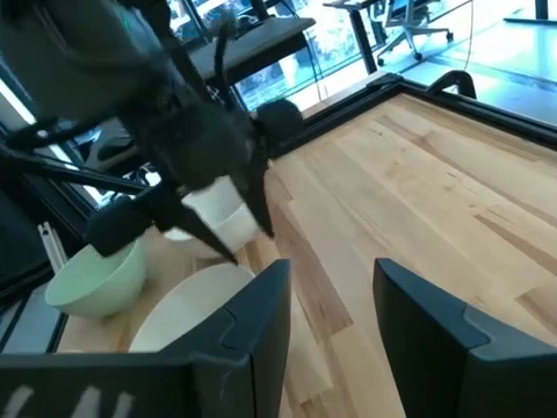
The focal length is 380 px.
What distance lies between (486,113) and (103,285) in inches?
23.73

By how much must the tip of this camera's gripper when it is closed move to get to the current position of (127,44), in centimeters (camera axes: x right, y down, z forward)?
(-9.4, -10.4, 9.0)

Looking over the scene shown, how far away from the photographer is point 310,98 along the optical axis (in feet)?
11.03

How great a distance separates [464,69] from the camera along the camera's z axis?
107.53 inches

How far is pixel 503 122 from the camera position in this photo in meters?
0.52

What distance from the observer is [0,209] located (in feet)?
9.28

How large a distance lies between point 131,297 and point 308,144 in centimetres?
43.0

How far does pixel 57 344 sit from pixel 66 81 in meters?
0.53

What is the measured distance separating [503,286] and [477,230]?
0.267 feet

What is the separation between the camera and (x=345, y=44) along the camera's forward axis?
3483 millimetres

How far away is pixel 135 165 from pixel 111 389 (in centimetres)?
113.8

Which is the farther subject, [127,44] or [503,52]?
[503,52]

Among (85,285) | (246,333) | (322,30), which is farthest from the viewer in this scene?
(322,30)

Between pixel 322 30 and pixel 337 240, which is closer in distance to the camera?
pixel 337 240

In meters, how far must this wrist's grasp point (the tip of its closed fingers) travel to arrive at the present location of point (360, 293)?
0.32

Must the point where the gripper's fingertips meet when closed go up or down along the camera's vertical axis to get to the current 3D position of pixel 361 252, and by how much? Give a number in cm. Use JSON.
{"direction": "down", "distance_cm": 3.4}

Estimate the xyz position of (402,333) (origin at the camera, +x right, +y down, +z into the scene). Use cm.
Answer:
(2.7, 2.8, 8.2)

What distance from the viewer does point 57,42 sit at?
18.7 cm

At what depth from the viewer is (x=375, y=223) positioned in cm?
48.7

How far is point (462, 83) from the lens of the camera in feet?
2.12

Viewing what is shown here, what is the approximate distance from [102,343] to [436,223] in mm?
479

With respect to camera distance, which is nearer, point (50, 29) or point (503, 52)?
point (50, 29)

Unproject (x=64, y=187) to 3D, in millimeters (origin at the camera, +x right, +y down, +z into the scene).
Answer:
(-440, -44, 798)

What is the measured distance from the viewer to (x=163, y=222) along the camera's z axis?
0.943 ft

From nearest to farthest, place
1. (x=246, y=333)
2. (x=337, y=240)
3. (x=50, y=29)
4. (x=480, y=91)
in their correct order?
(x=246, y=333) < (x=50, y=29) < (x=337, y=240) < (x=480, y=91)

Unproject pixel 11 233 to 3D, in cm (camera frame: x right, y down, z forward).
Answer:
(-198.7, 18.7, 290.0)

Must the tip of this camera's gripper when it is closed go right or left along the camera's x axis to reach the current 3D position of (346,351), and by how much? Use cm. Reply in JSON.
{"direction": "right", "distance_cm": 4.9}
